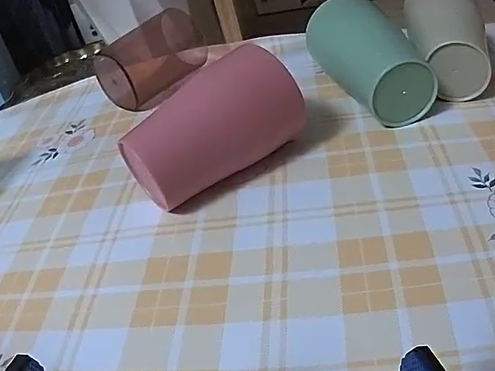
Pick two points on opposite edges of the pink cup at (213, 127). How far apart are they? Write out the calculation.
Real size ≈ 6.4 cm
Opposite edges: (184, 83), (241, 168)
Size in pixels = sqrt((241 - 184)^2 + (168 - 83)^2) = 102 px
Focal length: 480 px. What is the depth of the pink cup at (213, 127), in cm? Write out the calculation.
Depth = focal length * real size / size in pixels = 480 * 6.4 / 102 = 30.1 cm
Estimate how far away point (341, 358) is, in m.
0.197
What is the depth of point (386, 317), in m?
0.205
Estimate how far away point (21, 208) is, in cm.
35.5
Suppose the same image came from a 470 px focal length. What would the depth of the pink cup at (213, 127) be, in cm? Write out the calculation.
Depth = focal length * real size / size in pixels = 470 * 6.4 / 102 = 29.5 cm
